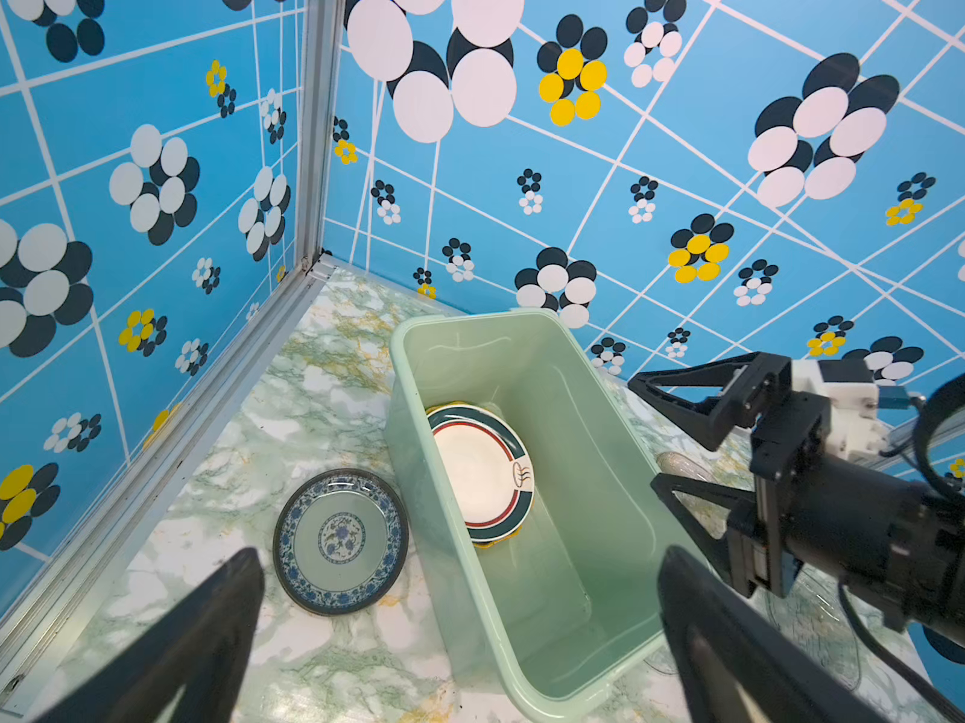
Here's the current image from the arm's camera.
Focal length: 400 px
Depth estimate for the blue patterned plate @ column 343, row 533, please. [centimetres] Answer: ~48.9 centimetres.
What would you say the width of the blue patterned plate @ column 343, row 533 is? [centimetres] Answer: ~15.2 centimetres.
